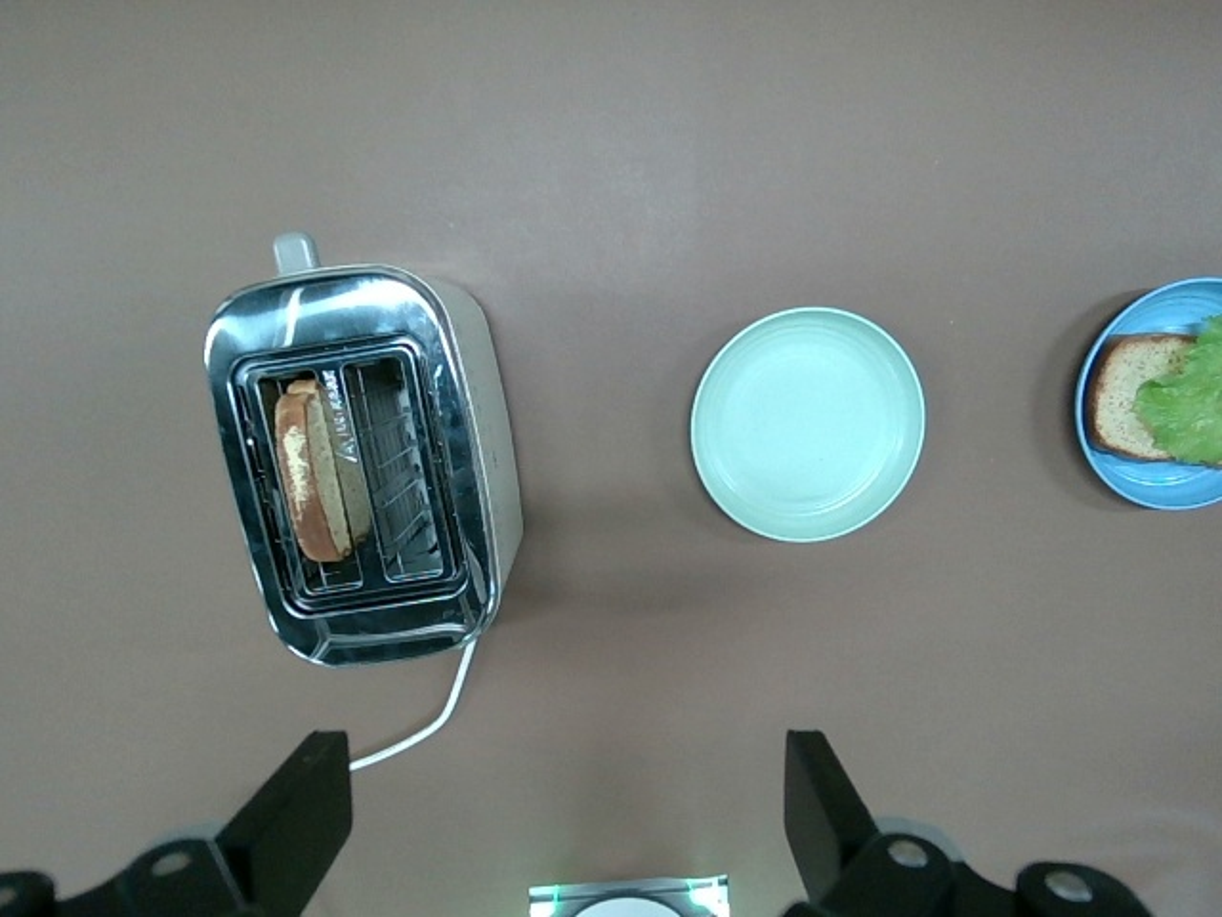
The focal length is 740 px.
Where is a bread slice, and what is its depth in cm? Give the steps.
Location: (1135, 358)
Edges: (1125, 455), (1146, 335)
Apparent size = sqrt((1146 - 1125)^2 + (455 - 335)^2) = 122 px
Actual size: about 10.3 cm
Depth = focal length * actual size / apparent size = 740 * 10.3 / 122 = 62.5 cm
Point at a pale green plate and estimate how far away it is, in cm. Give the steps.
Location: (808, 411)
Edges: (807, 308), (807, 541)
Apparent size = 541 - 308 = 233 px
Actual size: about 19.8 cm
Depth = focal length * actual size / apparent size = 740 * 19.8 / 233 = 62.9 cm
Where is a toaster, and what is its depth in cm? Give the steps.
Location: (392, 344)
Edges: (330, 267), (413, 656)
Apparent size = sqrt((413 - 330)^2 + (656 - 267)^2) = 398 px
Actual size: about 24.6 cm
Depth = focal length * actual size / apparent size = 740 * 24.6 / 398 = 45.7 cm
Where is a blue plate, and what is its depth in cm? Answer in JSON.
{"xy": [1173, 310], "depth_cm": 62.4}
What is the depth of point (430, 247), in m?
0.602
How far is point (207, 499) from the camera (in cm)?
63.7
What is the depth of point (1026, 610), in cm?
68.0
